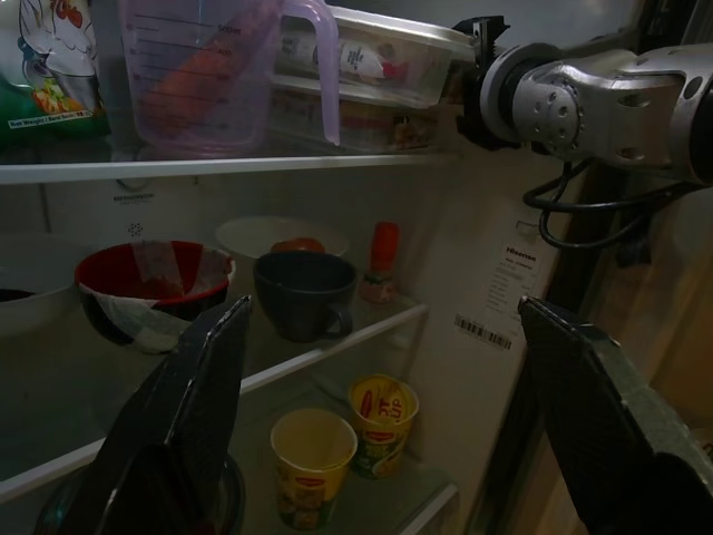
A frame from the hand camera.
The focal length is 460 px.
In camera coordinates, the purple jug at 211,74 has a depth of 0.29 m.
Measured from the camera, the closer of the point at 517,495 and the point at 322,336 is the point at 322,336.
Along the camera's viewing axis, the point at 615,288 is 0.39 m out.
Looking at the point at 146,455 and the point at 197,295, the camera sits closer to the point at 146,455.
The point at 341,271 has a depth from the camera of 0.44 m.
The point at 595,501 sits 0.07 m from the camera.
